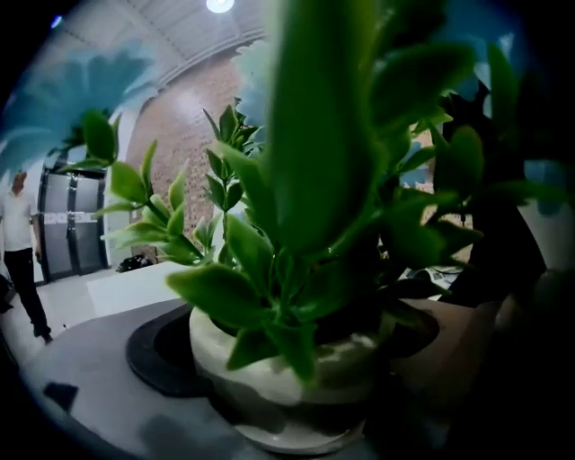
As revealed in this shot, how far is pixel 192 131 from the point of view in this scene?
1.771 meters

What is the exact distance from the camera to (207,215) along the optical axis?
69.45 inches

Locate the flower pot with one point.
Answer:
(288, 385)

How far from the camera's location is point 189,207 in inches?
71.35

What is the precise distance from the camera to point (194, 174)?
178.0 cm

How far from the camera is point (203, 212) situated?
177.3 cm

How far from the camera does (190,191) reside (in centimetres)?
180.1
